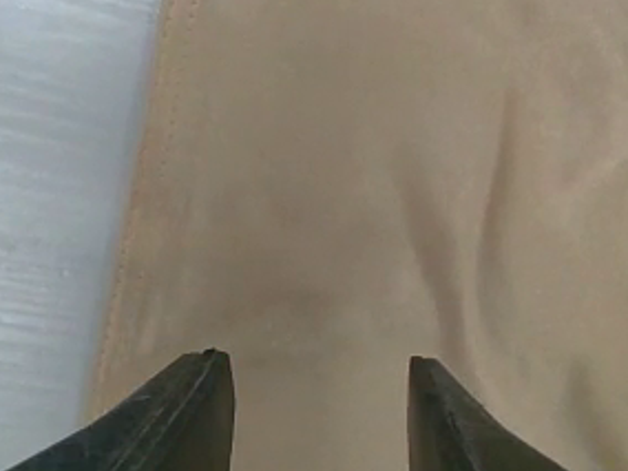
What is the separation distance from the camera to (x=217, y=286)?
0.627 ft

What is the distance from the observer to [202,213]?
187 mm

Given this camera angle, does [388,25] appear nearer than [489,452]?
No

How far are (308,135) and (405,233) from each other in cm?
3.1

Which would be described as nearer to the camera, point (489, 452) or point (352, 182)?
point (489, 452)

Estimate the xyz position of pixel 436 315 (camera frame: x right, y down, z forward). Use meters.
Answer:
(0.029, 0.019, 0.200)

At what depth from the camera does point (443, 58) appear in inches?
7.38

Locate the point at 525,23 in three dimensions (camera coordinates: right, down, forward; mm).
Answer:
(46, -46, 188)

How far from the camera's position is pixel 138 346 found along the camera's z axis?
7.54 inches

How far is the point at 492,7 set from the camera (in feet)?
0.612

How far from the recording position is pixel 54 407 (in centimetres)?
19.2

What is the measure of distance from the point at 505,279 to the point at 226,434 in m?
0.083

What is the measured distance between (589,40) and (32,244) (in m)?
0.128

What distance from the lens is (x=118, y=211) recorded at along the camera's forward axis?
185 millimetres

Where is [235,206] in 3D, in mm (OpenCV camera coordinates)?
(-17, -6, 188)

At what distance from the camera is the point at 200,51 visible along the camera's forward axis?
18.0 cm

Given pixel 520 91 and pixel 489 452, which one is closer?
pixel 489 452

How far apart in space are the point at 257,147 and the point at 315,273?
0.031 meters

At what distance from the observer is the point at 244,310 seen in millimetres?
193

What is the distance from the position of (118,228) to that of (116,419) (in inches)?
3.32

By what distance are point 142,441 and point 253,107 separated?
0.099m
